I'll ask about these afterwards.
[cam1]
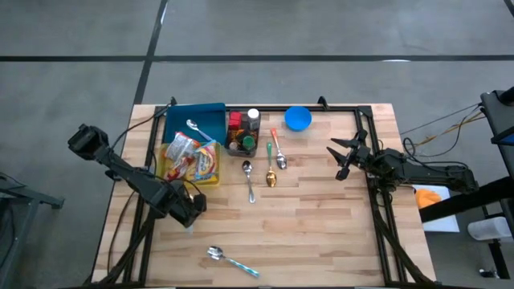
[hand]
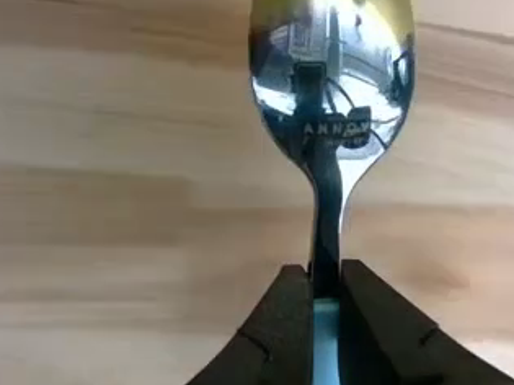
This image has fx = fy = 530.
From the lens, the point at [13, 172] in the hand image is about 124 millimeters away.
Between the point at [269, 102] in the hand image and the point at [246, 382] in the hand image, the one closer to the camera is the point at [246, 382] in the hand image.
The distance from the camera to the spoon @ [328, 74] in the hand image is 96 millimeters.
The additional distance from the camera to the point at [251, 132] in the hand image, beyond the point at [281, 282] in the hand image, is 35 millimeters.
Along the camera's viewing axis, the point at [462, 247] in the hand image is 146 millimeters out.
